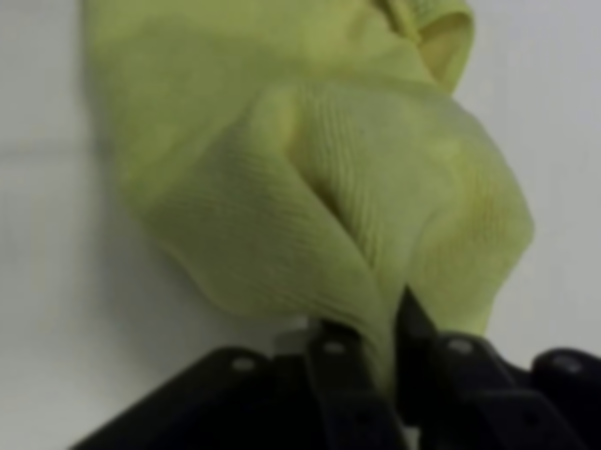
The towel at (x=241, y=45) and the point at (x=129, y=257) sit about 10.1 cm from each other.
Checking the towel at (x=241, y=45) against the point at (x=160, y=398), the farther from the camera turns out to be the towel at (x=241, y=45).
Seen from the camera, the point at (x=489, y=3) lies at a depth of 35.0 cm.
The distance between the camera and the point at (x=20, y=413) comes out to 24.9 cm.
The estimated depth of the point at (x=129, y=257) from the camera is 27.0 cm.
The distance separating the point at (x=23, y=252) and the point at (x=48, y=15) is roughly 10.2 cm.
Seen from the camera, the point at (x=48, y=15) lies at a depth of 26.8 cm.
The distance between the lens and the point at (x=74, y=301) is 26.1 cm.
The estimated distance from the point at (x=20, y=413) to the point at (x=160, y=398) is 17.4 cm.
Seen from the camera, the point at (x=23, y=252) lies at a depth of 25.5 cm.
